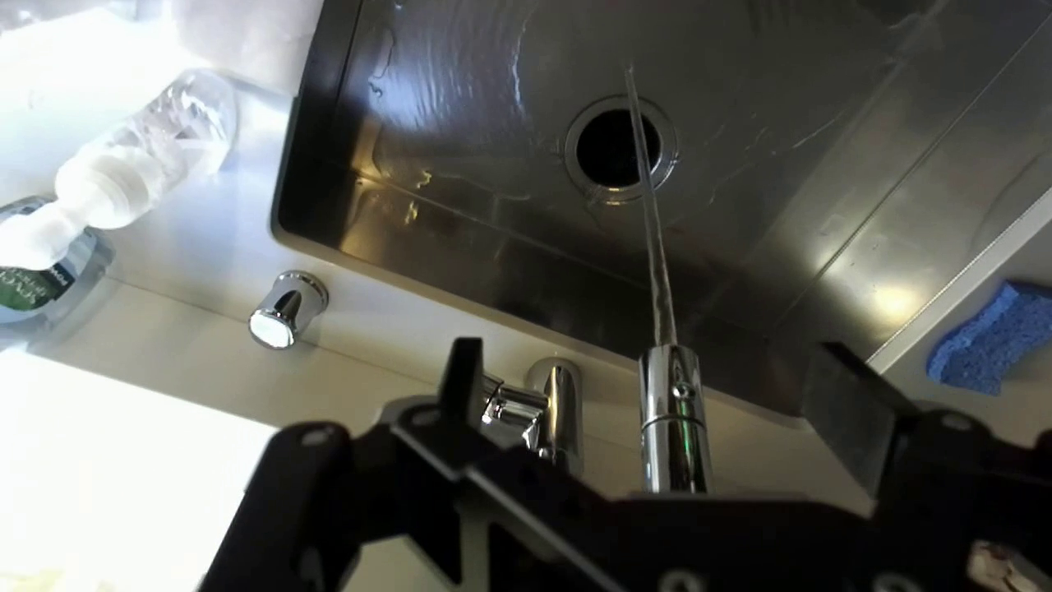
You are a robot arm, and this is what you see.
### Depth reading at the chrome cap located at (287, 309)? In millimetres, please.
490

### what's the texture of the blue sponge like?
it looks rough and porous, with lots of little holes.

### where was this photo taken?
over a metal sink and a pale countertop

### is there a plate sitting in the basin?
no, there's no plate in it.

